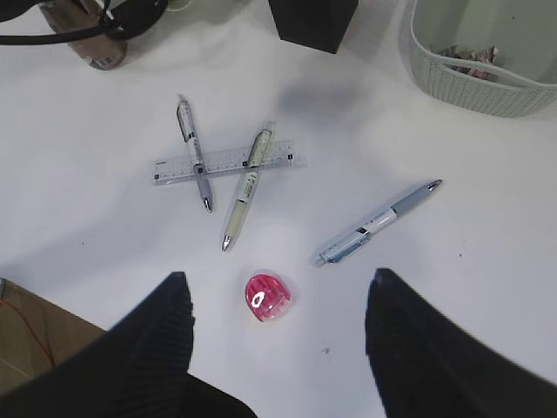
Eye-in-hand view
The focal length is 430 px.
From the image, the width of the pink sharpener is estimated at 4.0 cm.
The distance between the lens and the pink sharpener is 40.4 cm.
